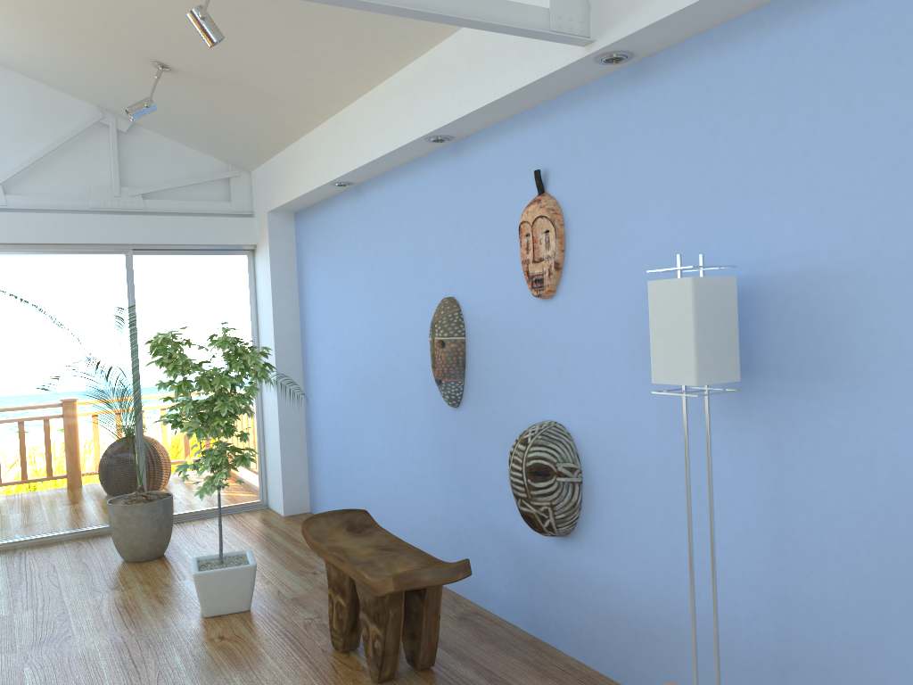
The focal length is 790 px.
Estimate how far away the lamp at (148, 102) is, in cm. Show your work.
Edge pixels: (166, 65), (131, 120)
Real size ~ 36.9 cm
Apparent size = sqrt((166 - 131)**2 + (120 - 65)**2) = 65 px
Depth = focal length * real size / apparent size = 790 * 36.9 / 65 = 448.5 cm
